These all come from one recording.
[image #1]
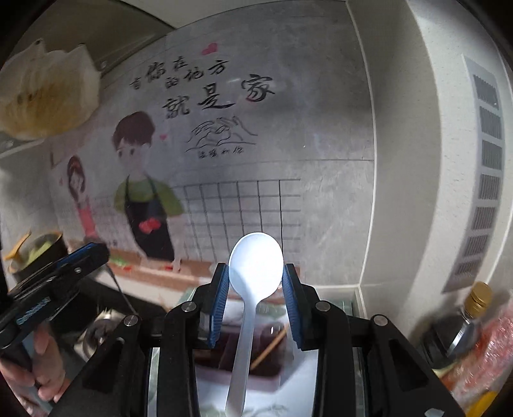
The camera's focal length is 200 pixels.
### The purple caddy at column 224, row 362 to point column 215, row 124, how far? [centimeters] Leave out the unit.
41.5

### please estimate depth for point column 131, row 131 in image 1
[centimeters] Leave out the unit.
38.3

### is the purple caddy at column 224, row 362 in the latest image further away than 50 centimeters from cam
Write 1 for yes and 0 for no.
0

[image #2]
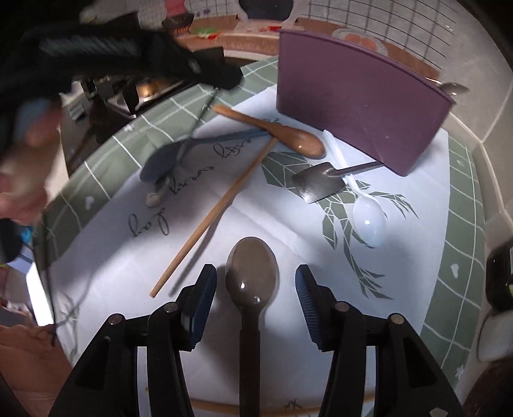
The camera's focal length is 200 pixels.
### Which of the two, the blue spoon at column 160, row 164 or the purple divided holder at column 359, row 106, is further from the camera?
blue spoon

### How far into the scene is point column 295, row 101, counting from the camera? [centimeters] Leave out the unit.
19.1

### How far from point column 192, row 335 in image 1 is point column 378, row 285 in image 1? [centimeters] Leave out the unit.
34.7

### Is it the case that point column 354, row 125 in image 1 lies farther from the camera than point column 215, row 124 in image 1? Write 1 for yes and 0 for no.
0

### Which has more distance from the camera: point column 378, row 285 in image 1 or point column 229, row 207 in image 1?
point column 229, row 207 in image 1

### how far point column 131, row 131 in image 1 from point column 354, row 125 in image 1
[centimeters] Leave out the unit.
49.3

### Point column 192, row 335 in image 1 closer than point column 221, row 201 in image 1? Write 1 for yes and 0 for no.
1

